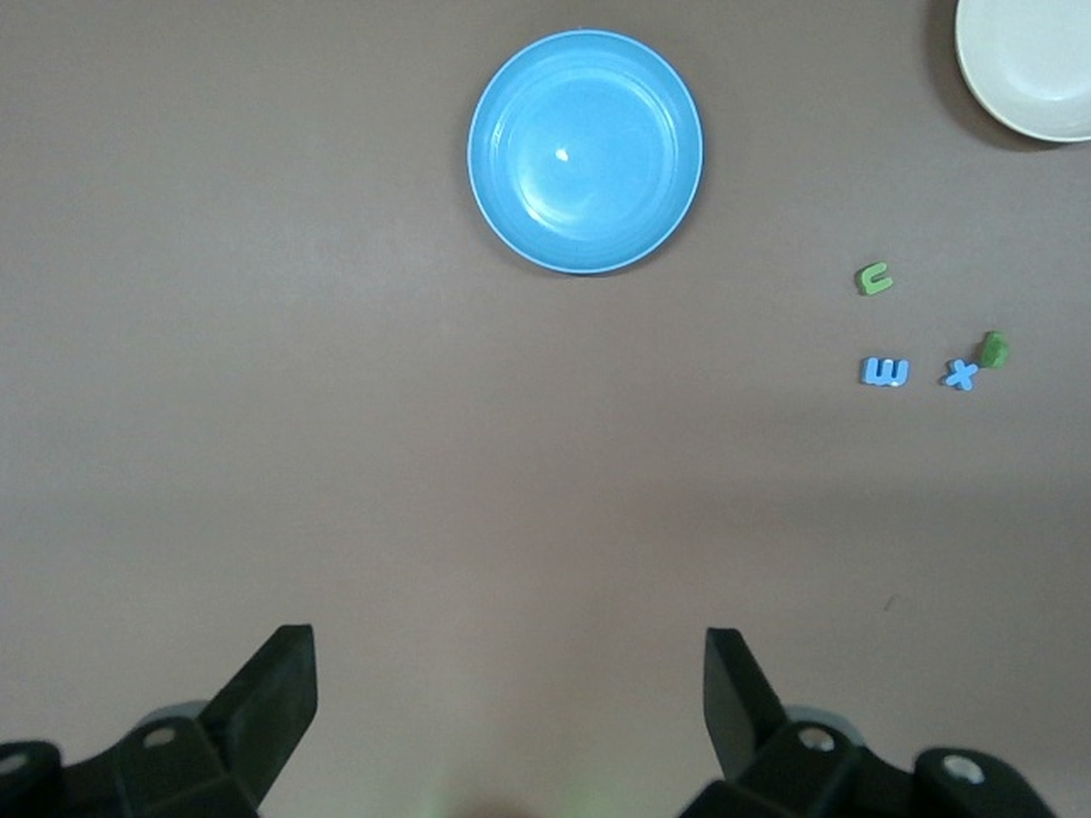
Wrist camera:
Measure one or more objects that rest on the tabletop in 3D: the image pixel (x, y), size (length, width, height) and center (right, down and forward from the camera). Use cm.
blue plate: [585, 147], [19.5, 19.5, 2.0], [3.4, -22.0, 57.6] cm

